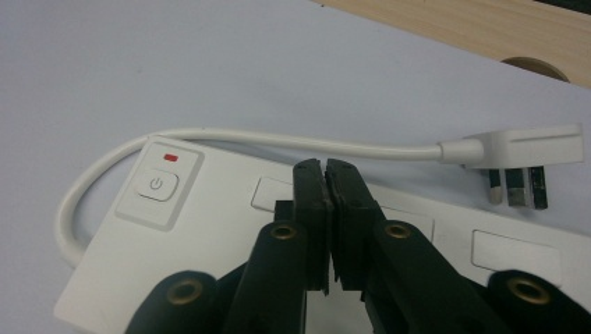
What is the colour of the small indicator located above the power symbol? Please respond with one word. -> Red
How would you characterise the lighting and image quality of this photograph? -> Rather dim and slightly grainy.
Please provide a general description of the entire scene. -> A black two-fingered gripper extends over a power strip that rests on a pale surface. A cable curves from the strip to a three-pronged plug on the right. A wooden surface is visible in the upper right corner.
What's nearer the camera in this picture, the power strip @ (209,230) or the spot at (92,180)? -> the power strip @ (209,230)
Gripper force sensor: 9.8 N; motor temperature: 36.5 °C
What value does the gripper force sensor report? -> 9.8 N
How much more distant from the viewpoint is the spot at (80,75) than the spot at (588,116)? -> 4.7 centimetres
